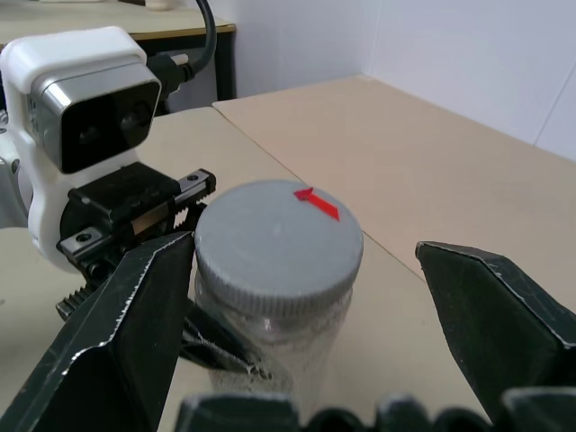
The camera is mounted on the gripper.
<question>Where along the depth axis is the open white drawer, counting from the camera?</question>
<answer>The camera can't see the open white drawer from here.</answer>
<question>At which pixel can you see the lid, and how far away, in cm?</question>
<answer>(276, 238), 9.8 cm</answer>
